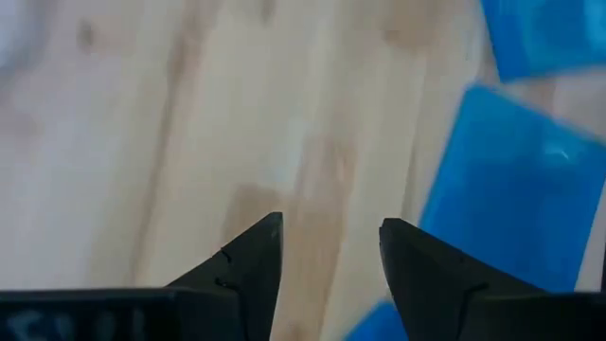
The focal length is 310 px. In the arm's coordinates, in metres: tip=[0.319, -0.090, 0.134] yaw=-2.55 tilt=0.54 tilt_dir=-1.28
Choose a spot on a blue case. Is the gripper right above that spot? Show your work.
Blue case: pixel (512, 205)
Going straight down, the gripper lands at: (288, 225)
Error right in the image ≈ 0.211 m
Error up in the image ≈ 0.018 m
Image right, in the arm's axes = (cos(yaw), sin(yaw)) = (cos(-2.55), sin(-2.55)) = (-0.830, -0.558)
Image up, in the arm's axes = (-sin(yaw), cos(yaw)) = (0.558, -0.830)
Move = error right × image right + error up × image up = 0.211 × (-0.830, -0.558) + 0.018 × (0.558, -0.830) = (-0.165, -0.133) m
New position = tip + move = (0.319, -0.090) + (-0.165, -0.133) = (0.154, -0.223) m
Distance to move = √((-0.165)² + (-0.133)²) = 0.212 m
Lined up (within 0.02 m)? 0.212 ≥ 0.02, so no
